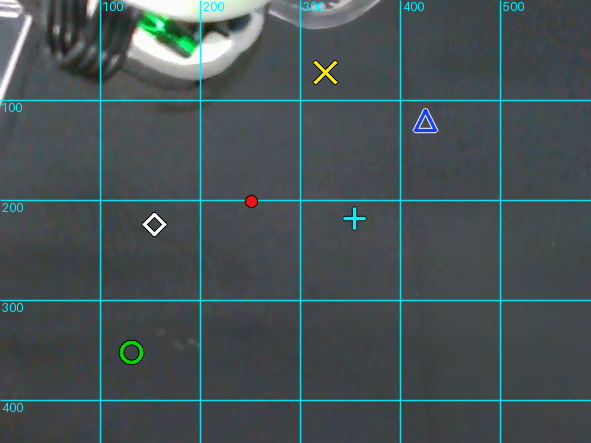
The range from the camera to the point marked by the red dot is 31 cm.
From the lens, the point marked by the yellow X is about 36 cm away.
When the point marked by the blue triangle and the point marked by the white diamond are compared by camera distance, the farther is the point marked by the blue triangle.
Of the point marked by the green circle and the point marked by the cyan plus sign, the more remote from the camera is the point marked by the cyan plus sign.
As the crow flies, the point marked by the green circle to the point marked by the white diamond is 6 cm.
